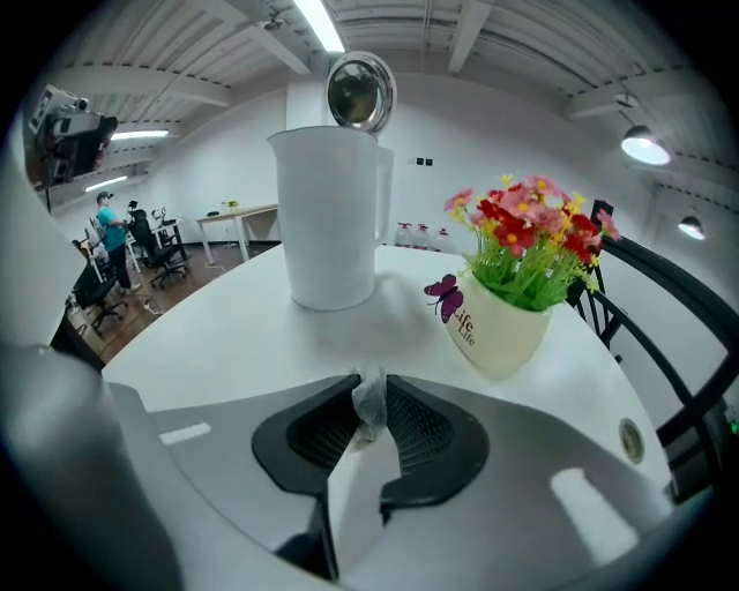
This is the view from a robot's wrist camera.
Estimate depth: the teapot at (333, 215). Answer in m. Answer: 0.20 m
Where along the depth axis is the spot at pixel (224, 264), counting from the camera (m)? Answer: 2.35 m
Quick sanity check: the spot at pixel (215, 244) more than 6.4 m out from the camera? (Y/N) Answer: N
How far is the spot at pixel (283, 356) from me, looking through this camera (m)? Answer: 0.20 m
